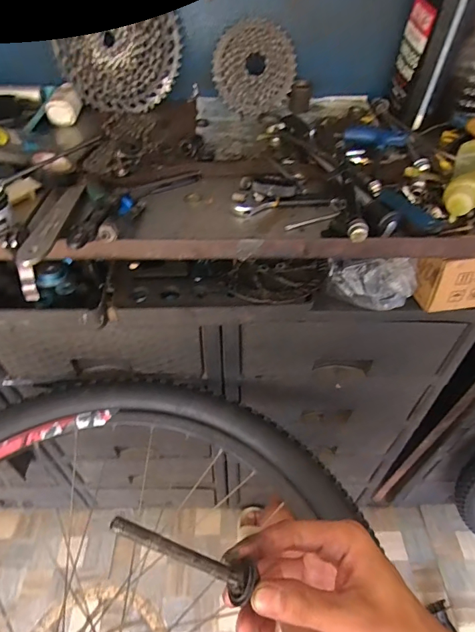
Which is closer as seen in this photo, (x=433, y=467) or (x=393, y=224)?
(x=393, y=224)

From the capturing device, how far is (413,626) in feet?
0.825

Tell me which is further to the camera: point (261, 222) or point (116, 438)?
point (116, 438)

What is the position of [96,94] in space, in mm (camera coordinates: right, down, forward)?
(-227, -356, 649)

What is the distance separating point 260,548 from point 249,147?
20.24 inches

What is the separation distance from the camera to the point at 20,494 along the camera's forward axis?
3.677 feet

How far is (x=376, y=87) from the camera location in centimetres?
69.6

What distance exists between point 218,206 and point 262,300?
126mm

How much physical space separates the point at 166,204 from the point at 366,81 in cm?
45.7

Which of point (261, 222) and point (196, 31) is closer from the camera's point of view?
point (261, 222)

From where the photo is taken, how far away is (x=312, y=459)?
54.6 centimetres

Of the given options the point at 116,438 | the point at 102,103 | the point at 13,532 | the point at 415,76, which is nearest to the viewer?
the point at 415,76

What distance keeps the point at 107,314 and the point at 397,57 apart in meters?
0.592

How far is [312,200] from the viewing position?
1.639ft

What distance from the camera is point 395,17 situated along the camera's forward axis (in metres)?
0.624

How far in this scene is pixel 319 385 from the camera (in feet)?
2.213

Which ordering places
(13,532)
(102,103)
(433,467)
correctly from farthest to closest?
(13,532)
(433,467)
(102,103)

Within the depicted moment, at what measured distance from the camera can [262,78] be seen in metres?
0.625

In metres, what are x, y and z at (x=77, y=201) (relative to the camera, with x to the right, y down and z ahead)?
(-0.187, -0.135, 0.474)

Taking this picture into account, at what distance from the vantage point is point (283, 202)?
485mm

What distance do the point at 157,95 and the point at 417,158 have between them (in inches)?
16.25

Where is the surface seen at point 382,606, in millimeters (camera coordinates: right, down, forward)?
(91, 182, 253)

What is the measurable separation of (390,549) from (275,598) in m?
0.973
